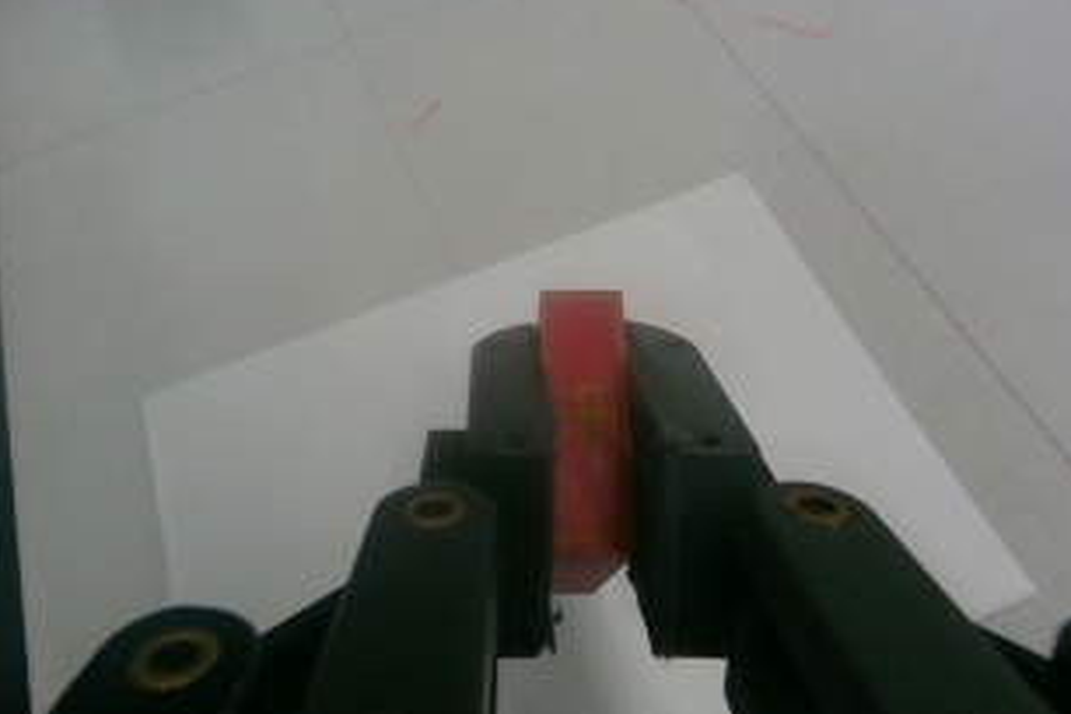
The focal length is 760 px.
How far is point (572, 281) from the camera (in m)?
0.173
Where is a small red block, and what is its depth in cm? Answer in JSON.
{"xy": [582, 435], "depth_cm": 9.2}
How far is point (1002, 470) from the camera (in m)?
0.144
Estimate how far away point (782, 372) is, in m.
0.158
